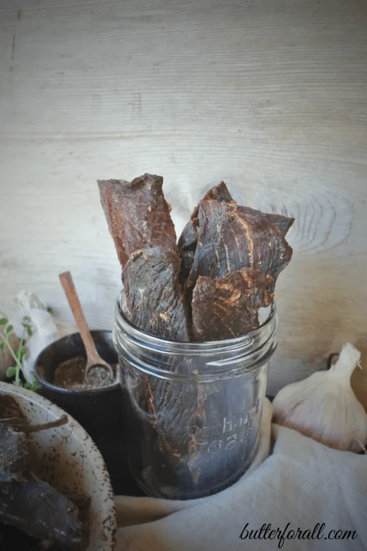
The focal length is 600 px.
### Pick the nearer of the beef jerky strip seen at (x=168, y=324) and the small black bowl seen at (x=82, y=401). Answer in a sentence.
The beef jerky strip seen at (x=168, y=324) and the small black bowl seen at (x=82, y=401) differ in depth, and the closer of them is the beef jerky strip.

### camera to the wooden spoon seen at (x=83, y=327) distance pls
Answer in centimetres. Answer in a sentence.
From the lens, the wooden spoon seen at (x=83, y=327) is about 42.8 cm away.

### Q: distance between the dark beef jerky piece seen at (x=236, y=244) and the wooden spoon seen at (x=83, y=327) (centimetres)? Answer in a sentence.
Going straight from the dark beef jerky piece seen at (x=236, y=244) to the wooden spoon seen at (x=83, y=327) covers 16.9 cm.

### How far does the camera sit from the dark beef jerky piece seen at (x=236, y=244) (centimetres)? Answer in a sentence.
From the lens, the dark beef jerky piece seen at (x=236, y=244) is about 30.2 cm away.

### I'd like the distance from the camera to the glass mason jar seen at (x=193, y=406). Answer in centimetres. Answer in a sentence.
Seen from the camera, the glass mason jar seen at (x=193, y=406) lies at a depth of 32.3 cm.

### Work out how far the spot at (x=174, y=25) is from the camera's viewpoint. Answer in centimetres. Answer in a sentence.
From where the picture was taken, the spot at (x=174, y=25) is about 39.4 cm away.

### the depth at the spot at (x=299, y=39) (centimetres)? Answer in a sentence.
Along the camera's viewing axis, the spot at (x=299, y=39) is 37.5 cm out.

